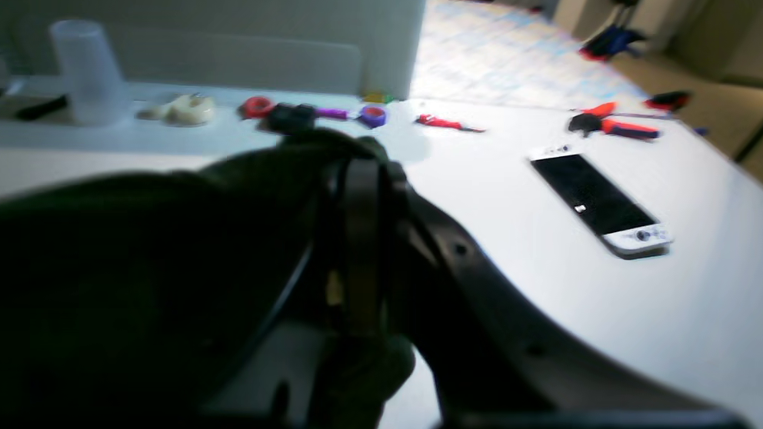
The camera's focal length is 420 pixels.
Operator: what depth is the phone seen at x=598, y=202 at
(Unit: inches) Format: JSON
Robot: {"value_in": 24.7}
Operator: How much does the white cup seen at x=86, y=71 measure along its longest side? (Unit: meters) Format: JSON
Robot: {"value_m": 0.146}
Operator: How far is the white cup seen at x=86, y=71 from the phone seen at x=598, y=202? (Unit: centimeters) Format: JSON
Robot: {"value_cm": 75.2}
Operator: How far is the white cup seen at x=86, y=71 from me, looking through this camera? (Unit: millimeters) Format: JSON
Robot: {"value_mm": 576}
